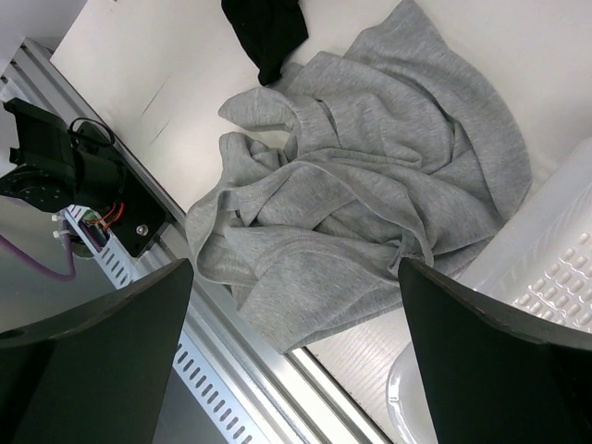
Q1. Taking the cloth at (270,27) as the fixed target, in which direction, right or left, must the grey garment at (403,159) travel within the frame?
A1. left

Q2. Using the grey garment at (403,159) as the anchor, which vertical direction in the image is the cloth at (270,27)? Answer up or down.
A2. up

